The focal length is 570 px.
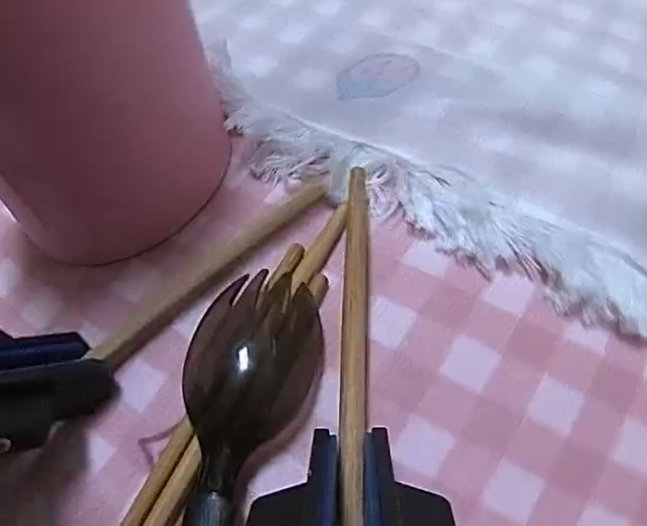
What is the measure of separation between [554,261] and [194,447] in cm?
10.5

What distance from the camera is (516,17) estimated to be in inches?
8.51

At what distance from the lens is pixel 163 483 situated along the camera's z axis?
4.96 inches

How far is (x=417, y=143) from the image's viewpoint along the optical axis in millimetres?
177

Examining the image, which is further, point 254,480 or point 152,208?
point 152,208

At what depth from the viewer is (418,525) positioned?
0.281 ft

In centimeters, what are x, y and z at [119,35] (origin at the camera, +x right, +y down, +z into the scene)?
(-4.9, -5.5, 12.3)

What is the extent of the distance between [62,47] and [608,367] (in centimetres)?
15.3

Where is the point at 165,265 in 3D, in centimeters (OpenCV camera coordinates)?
(-4.7, 0.0, 16.8)

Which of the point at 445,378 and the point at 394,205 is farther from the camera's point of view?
the point at 394,205

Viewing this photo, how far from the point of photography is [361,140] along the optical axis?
0.181 metres

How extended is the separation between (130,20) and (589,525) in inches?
6.31

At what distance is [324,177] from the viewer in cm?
17.5

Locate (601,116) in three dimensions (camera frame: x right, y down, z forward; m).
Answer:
(0.095, -0.052, 0.177)

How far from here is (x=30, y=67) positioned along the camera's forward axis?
0.113 metres

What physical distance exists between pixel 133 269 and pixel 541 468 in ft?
0.420

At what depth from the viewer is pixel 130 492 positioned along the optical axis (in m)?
0.130

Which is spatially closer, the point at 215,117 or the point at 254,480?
the point at 254,480

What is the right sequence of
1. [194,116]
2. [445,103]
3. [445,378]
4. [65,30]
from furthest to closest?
[445,103] > [194,116] > [445,378] > [65,30]

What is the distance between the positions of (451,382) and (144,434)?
0.262 feet

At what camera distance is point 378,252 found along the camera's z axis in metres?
0.160

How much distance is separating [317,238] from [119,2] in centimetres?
8.4

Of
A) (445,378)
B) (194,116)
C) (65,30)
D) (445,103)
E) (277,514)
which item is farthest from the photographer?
(445,103)
